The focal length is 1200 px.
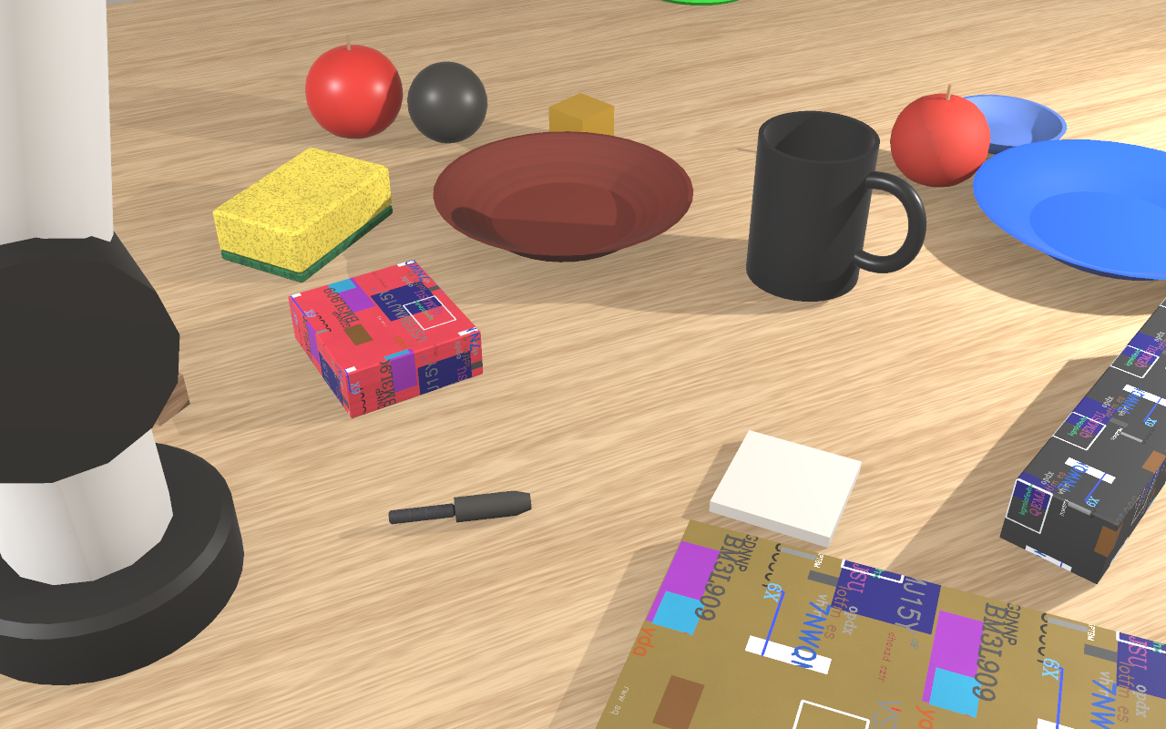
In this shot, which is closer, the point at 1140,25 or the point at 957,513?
the point at 957,513

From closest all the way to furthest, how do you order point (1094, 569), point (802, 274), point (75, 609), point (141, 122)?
point (75, 609) → point (1094, 569) → point (802, 274) → point (141, 122)

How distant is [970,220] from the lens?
774 mm

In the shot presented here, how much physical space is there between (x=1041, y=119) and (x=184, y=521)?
665 mm

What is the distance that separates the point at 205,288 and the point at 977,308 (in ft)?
1.481

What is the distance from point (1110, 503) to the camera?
0.508 m

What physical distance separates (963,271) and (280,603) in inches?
17.57

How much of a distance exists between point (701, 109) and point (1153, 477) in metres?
0.482

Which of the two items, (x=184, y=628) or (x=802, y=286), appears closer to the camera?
(x=184, y=628)

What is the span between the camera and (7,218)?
1.264ft

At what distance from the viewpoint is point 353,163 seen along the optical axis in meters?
0.764

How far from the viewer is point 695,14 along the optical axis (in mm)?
1073

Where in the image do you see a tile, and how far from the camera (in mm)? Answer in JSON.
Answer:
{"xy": [786, 487], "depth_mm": 560}

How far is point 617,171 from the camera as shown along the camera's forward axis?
805 mm

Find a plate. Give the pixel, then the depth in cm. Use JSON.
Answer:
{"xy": [563, 194], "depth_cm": 79.4}

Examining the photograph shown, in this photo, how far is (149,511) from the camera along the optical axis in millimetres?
481

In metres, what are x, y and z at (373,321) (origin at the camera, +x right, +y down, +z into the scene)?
(-0.110, -0.023, 0.631)

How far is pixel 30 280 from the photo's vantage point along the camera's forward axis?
384 mm

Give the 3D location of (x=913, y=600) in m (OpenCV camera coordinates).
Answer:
(0.137, 0.097, 0.497)
